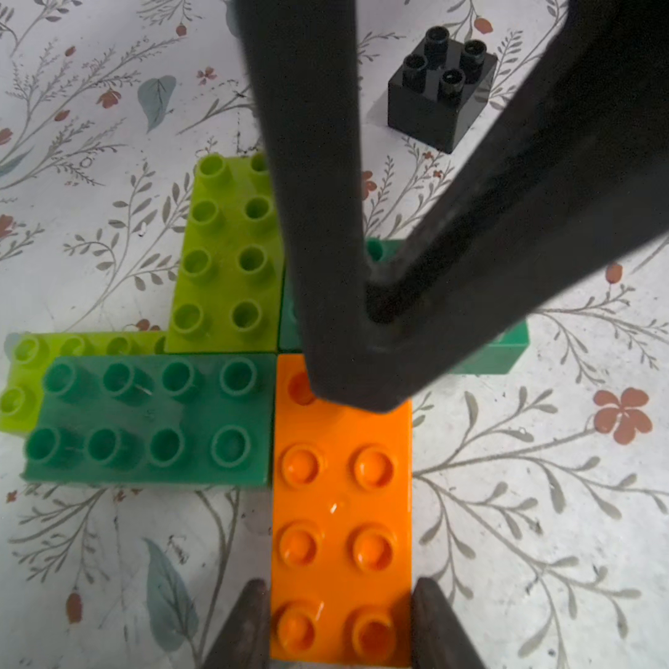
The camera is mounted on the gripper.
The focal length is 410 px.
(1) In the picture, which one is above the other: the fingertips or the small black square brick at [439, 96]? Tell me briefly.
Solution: The small black square brick at [439, 96] appears above the fingertips in the picture.
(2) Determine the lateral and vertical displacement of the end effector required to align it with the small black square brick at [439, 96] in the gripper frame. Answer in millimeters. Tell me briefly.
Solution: Shift 33mm right and 102mm up.
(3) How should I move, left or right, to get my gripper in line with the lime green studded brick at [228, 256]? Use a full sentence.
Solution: The lateral correction needed for the lime green studded brick at [228, 256] is to the left.
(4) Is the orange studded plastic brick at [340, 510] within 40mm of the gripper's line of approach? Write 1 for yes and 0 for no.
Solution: 1
